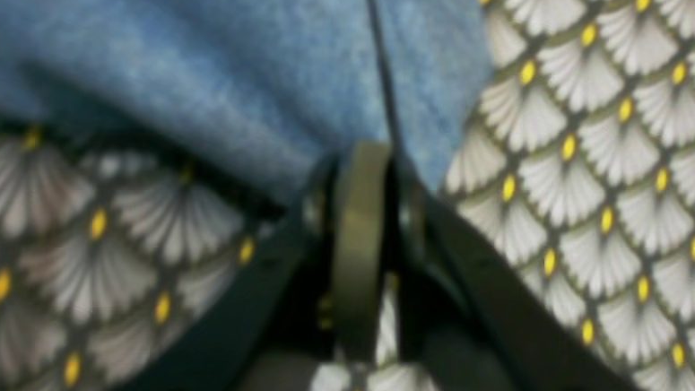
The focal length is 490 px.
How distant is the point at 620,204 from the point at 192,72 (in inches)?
5.66

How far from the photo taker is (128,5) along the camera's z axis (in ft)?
0.384

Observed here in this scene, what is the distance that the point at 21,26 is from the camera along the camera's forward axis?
11.4cm

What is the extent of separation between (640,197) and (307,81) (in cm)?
12.7

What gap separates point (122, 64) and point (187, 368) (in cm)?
8.0

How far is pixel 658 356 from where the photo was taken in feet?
0.545

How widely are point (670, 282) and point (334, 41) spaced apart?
0.146 metres

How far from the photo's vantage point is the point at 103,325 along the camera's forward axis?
5.30 inches

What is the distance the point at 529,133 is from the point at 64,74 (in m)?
0.132

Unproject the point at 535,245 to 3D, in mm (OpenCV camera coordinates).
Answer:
(63, 17, 159)

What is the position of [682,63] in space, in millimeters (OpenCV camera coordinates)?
(123, -49, 175)

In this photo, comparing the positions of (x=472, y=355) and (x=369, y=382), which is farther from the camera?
(x=369, y=382)

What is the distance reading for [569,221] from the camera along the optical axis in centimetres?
16.2

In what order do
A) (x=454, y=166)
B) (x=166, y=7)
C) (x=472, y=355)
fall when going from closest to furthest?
(x=472, y=355)
(x=166, y=7)
(x=454, y=166)

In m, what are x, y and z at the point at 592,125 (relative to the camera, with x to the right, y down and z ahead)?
(0.085, -0.024, 0.167)

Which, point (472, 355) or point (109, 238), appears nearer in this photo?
point (472, 355)

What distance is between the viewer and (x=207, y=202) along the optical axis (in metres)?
0.142

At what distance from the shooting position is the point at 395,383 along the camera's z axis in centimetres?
14.8

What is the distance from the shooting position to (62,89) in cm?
12.3

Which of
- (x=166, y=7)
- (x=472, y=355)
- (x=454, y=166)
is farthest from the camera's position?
(x=454, y=166)

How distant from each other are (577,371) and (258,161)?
3.44 inches

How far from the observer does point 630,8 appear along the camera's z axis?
172 millimetres
